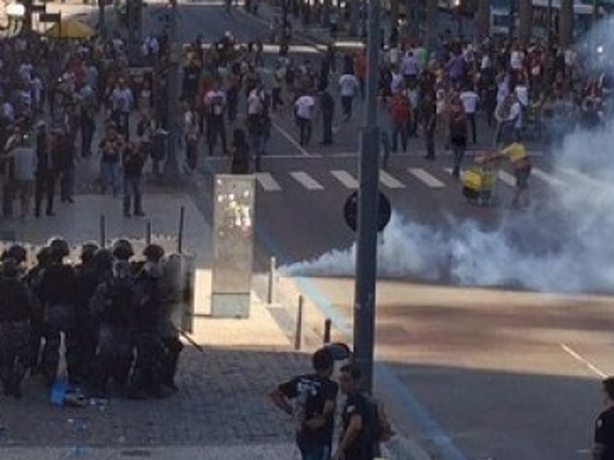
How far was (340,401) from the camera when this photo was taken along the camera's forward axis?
712 inches

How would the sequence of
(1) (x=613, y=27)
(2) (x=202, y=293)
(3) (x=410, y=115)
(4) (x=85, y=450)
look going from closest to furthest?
(4) (x=85, y=450), (2) (x=202, y=293), (1) (x=613, y=27), (3) (x=410, y=115)

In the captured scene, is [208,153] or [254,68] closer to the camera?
[208,153]

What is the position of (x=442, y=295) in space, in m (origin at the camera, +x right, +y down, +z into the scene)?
(1.72, 0.82, 26.80)

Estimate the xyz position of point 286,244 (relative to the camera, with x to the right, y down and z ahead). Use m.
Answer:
(-0.30, 0.21, 31.51)

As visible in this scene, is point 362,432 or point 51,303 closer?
point 362,432

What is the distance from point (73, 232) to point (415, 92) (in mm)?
17116

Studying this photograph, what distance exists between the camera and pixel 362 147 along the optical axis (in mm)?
18503

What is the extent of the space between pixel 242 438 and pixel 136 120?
96.8 ft

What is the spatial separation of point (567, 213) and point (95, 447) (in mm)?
16456

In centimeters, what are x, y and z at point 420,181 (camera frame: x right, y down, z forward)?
(210, -89, 3912)

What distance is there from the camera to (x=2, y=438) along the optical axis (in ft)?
58.4

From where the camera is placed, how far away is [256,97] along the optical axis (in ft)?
135

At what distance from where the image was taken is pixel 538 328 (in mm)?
24214

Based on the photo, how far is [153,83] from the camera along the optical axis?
46.6 meters

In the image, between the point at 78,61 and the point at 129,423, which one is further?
the point at 78,61

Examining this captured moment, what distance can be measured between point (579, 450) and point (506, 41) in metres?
50.5

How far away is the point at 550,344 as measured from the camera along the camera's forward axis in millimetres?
23155

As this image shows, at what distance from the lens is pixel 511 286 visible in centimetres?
2764

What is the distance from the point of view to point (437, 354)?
73.8 ft

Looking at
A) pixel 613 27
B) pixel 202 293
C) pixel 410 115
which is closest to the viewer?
pixel 202 293

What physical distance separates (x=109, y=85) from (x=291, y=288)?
22232mm

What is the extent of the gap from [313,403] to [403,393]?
6.52 metres
